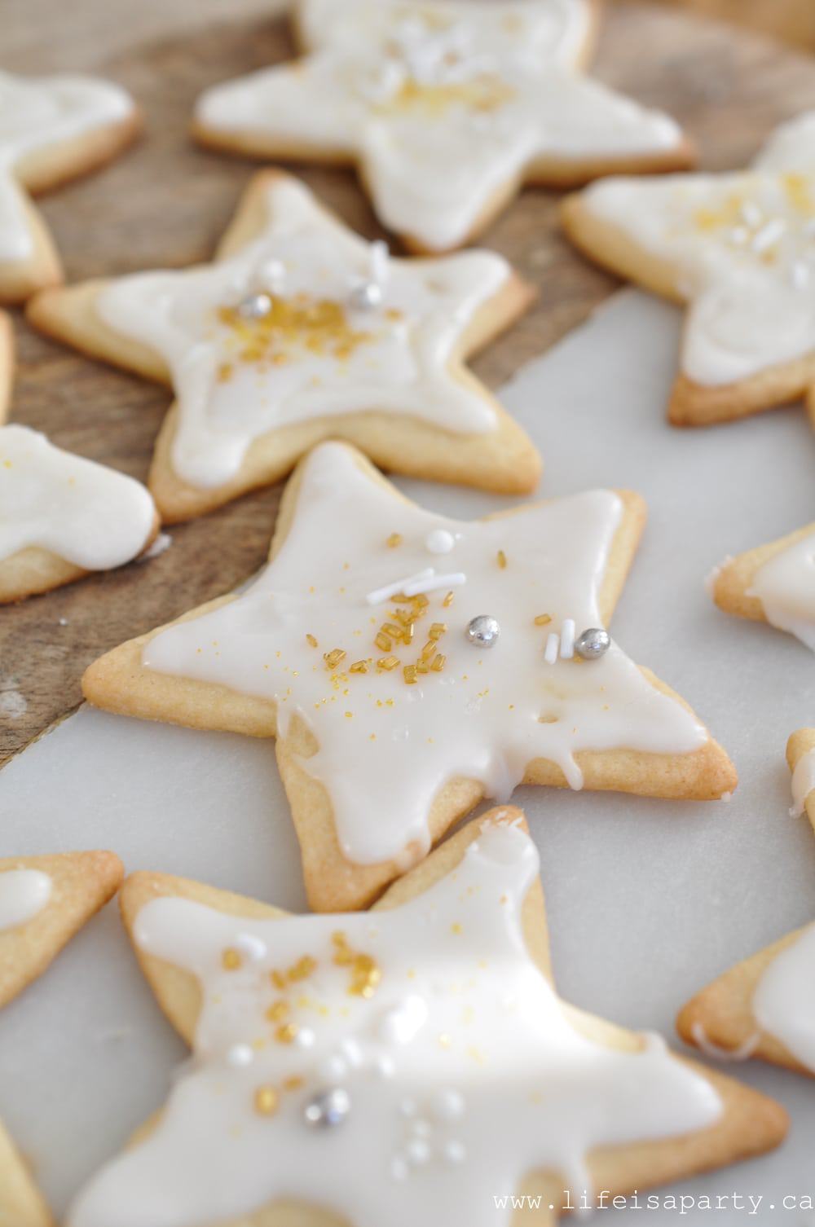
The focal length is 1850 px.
Input: For the iced star cookie located at 422,669 and the spot at 581,156, which is farther from the camera?
Output: The spot at 581,156.
Input: How far is the spot at 239,814 from where the picture was taken?
Output: 212 mm.
Input: What's the z-distance of the spot at 307,363 from the camera?
Output: 248 mm.
